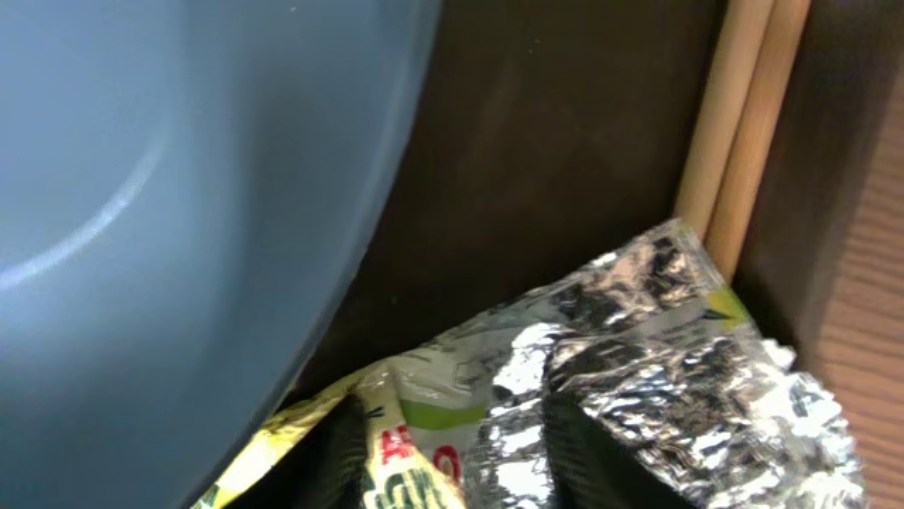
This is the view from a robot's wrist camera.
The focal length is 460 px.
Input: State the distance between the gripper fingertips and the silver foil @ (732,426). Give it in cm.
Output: Around 5.6 centimetres
